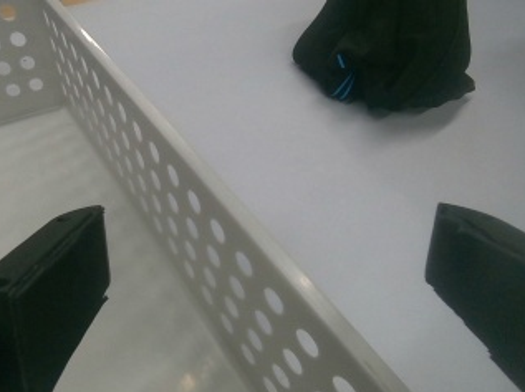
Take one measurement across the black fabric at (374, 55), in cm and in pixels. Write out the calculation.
Physical size ~ 13.2 cm
Edge pixels: (293, 55), (469, 55)
Size in the image = 469 - 293 = 176 px
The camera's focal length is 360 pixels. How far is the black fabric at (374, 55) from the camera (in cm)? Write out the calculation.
Depth = focal length * physical size / size in the image = 360 * 13.2 / 176 = 27.0 cm
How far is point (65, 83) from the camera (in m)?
0.237
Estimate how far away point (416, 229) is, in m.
0.218
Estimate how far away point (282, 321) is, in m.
0.108
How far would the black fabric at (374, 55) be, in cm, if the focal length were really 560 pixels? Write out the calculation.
Depth = focal length * physical size / size in the image = 560 * 13.2 / 176 = 42.0 cm
